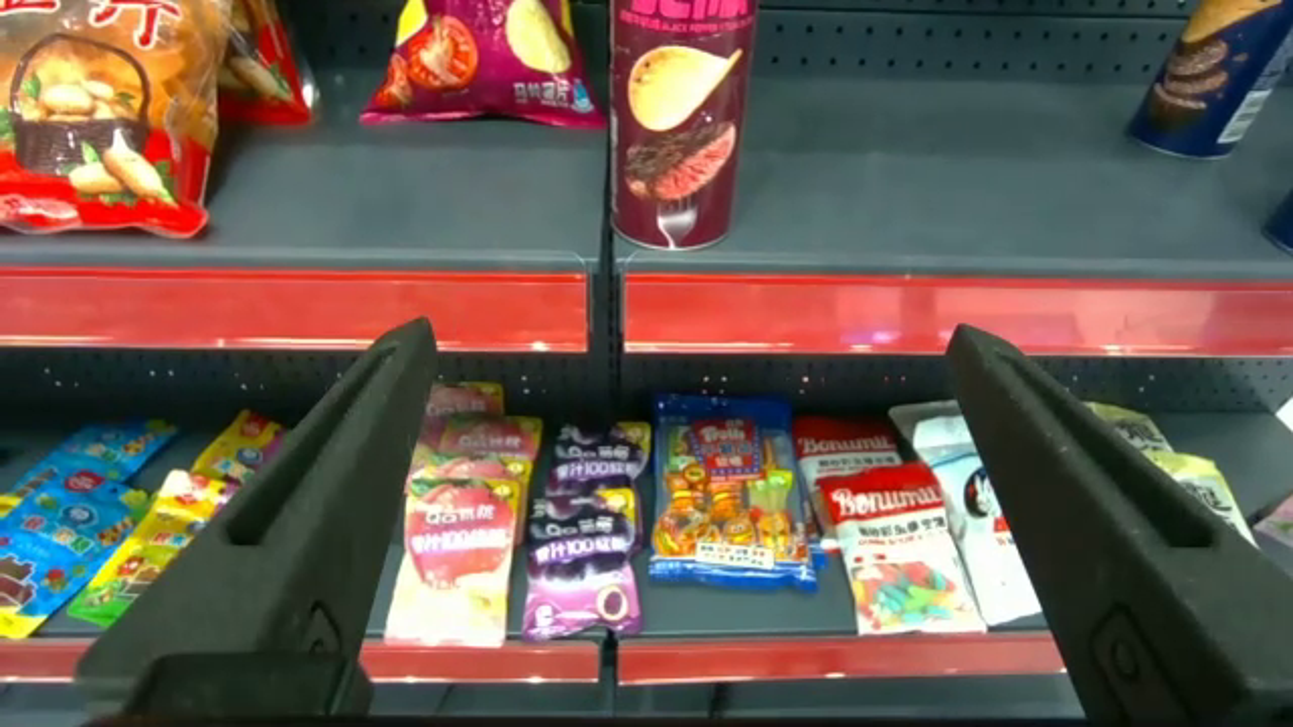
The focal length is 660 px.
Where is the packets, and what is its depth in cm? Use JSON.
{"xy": [738, 495], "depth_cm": 68.2}
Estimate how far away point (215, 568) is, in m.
0.071
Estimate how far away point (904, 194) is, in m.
0.386
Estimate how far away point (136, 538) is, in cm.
65.7
